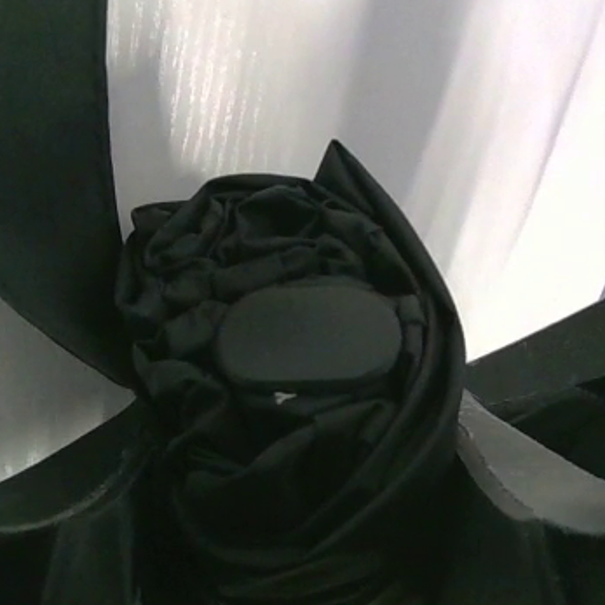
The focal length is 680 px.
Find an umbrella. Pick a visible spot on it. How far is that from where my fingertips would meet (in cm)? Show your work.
Where the fingertips would meet: pixel (307, 369), depth ≈ 14.9 cm
Umbrella: pixel (292, 342), depth ≈ 9.1 cm
Ahead = object depth - fingertip depth = 9.1 - 14.9 = -5.8 cm
Right of the fingertips ≈ -0.1 cm
Down from the fingertips ≈ -1.0 cm
Distance = √(ahead² + right² + down²) = √((-5.8)² + (-0.1)² + (-1.0)²) = 5.9 cm
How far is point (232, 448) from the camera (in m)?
0.089
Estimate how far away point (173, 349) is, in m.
0.095
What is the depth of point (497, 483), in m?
0.080
